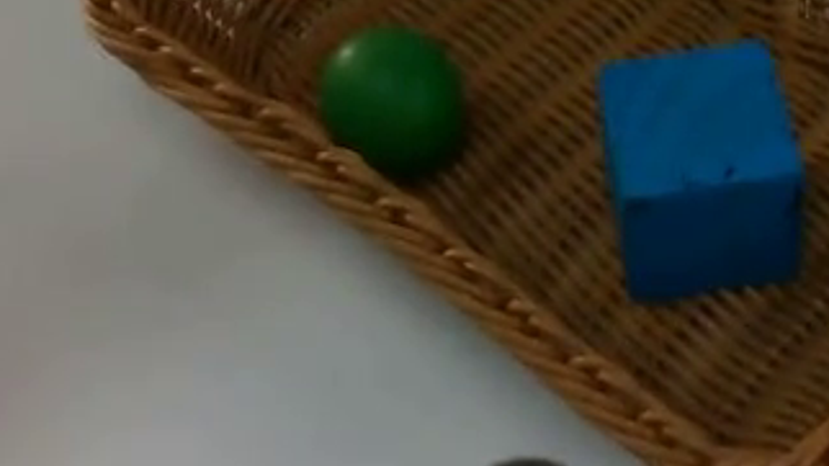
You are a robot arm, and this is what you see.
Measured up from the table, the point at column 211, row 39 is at 2.4 centimetres.
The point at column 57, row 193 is 0.0 centimetres above the table.
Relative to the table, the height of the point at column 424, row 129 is 3.6 centimetres.
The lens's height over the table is 38.7 centimetres.
